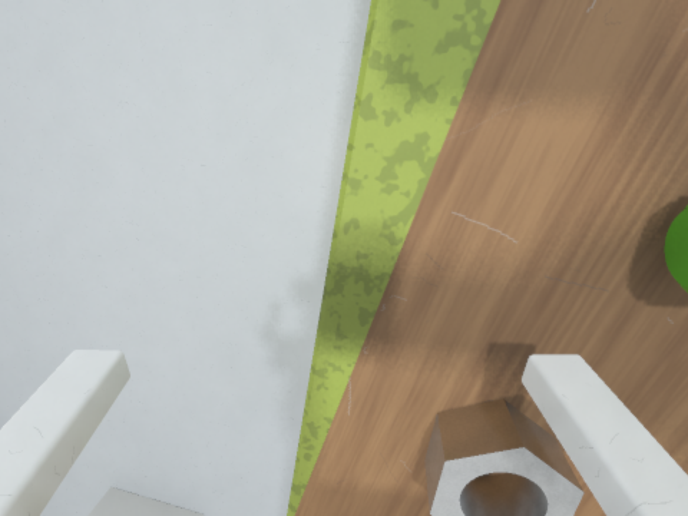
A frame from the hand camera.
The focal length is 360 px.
The distance between the lens and the nut near [493, 449] is 10.7cm.
Of the two, pixel [674, 58] and pixel [179, 470], the one nearest the camera is pixel [674, 58].
How much farther pixel [287, 254] is than pixel [350, 224] from the camera: 73.9cm.
Pixel [169, 333] appears at a camera distance of 96.5cm.
Of pixel [168, 437] and pixel [344, 261], the more remote from the camera is pixel [168, 437].
